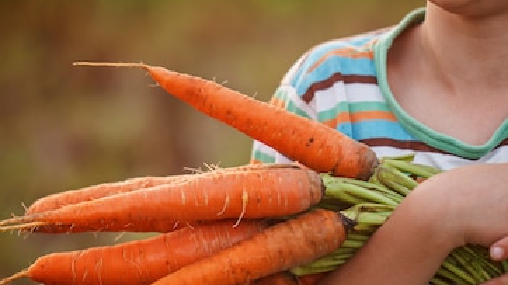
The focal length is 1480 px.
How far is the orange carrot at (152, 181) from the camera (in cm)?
102.6
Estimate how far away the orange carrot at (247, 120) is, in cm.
99.9
